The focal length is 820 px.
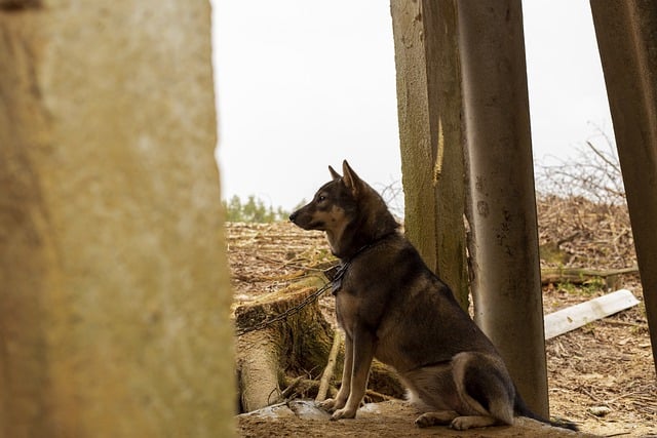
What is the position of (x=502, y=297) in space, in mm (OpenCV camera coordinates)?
(1132, 514, 5367)

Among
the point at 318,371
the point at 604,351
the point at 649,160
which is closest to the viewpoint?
the point at 649,160

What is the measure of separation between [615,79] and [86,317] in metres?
4.33

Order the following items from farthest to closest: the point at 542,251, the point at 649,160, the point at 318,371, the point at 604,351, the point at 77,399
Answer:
1. the point at 542,251
2. the point at 604,351
3. the point at 318,371
4. the point at 649,160
5. the point at 77,399

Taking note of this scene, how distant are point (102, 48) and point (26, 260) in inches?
13.5

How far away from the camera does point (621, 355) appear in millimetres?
7809

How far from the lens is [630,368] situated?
747 centimetres

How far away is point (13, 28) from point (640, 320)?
8.43 metres

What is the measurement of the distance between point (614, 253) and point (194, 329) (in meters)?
9.61

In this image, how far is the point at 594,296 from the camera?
9.17 m

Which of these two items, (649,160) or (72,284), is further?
(649,160)

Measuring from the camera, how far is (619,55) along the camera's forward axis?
486 centimetres

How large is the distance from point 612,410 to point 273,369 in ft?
9.11

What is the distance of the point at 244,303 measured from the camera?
20.1 ft

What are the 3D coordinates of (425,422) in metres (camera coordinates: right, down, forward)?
(0.53, 1.12, 4.53)

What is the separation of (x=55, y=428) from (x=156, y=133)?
474 mm

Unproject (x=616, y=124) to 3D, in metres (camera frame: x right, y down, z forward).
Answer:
(1.73, -0.57, 4.96)

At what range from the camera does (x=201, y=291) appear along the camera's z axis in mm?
1370

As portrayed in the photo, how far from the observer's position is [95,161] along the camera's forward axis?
1.26 meters

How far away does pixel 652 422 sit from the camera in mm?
6199

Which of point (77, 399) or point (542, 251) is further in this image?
point (542, 251)

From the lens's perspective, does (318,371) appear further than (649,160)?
Yes

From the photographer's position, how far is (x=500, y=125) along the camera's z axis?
5289 millimetres
